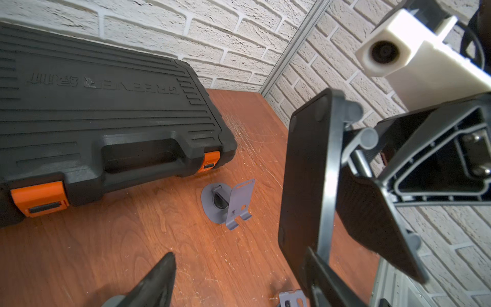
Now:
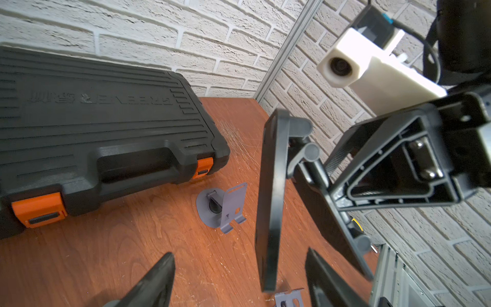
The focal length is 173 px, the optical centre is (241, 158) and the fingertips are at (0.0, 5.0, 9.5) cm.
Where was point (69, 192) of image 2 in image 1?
[72, 181]
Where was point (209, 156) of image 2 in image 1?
[216, 150]
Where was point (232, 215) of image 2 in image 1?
[238, 211]
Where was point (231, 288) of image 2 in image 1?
[235, 286]
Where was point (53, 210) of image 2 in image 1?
[55, 199]
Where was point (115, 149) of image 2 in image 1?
[121, 138]
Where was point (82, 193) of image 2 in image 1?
[86, 182]
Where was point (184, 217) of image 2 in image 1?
[189, 211]
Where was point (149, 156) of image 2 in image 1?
[155, 147]
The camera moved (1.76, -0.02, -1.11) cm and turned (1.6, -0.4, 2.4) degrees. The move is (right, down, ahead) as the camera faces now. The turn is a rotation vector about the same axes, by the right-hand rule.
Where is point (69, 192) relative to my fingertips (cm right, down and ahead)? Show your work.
Same point in image 1: (72, 181)
Lens distortion: small
Without the rotation = (72, 181) rotated by (-1.6, 0.4, -2.4) degrees = (75, 193)
Parallax in x = 75 - 69 = 6 px, too small to triangulate
Depth ≈ 20.6 cm
Right of the camera ≈ -20.6 cm
Down from the camera ≈ 3.8 cm
From the fingertips = (right, down, depth) - fingertips = (-20.6, 3.8, 20.6) - (0.0, 5.0, 9.5) = (-20.6, -1.2, 11.1) cm
Between the fingers? no
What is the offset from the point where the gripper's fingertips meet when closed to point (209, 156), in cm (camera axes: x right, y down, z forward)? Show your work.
Same point in image 1: (216, 150)
Lens distortion: small
Without the rotation = (216, 150) rotated by (-1.6, 0.4, -2.4) degrees = (217, 156)
Parallax in x = 217 - 209 = 8 px, too small to triangulate
Depth ≈ 34.9 cm
Right of the camera ≈ -6.6 cm
Down from the camera ≈ -0.3 cm
From the fingertips = (right, down, depth) - fingertips = (-6.6, -0.3, 34.9) - (0.0, 5.0, 9.5) = (-6.6, -5.3, 25.4) cm
Between the fingers? no
